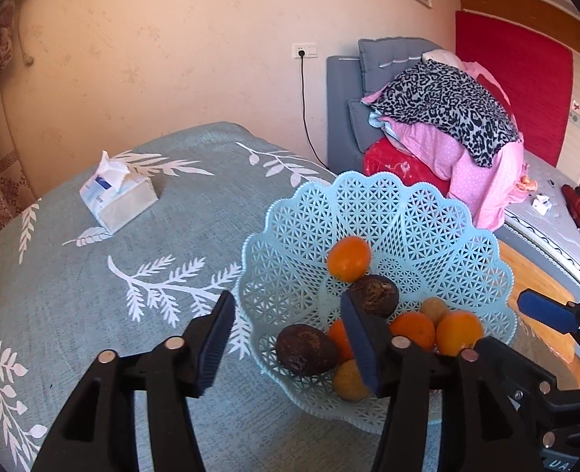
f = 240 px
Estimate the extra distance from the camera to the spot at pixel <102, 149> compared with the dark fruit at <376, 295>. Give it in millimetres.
Roughly 604 millimeters.

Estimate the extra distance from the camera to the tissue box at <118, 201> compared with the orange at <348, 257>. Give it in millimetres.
Roughly 78 millimeters.

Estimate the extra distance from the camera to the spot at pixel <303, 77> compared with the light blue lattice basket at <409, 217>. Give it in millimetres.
Roughly 964 millimeters.

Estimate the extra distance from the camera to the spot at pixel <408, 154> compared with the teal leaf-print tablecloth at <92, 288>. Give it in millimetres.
Roughly 951 millimeters.

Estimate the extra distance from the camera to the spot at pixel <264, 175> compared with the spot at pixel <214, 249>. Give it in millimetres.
Roughly 96 millimeters.

